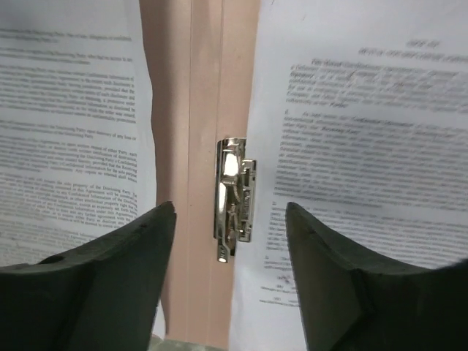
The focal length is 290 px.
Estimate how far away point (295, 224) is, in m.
0.132
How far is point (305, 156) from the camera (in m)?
0.218
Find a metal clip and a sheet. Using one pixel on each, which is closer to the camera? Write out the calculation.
Metal clip: at (236, 172), depth ≈ 22.8 cm
Sheet: at (358, 131), depth ≈ 20.7 cm
Depths: 20.7 < 22.8
Closer: sheet
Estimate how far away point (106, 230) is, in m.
0.263
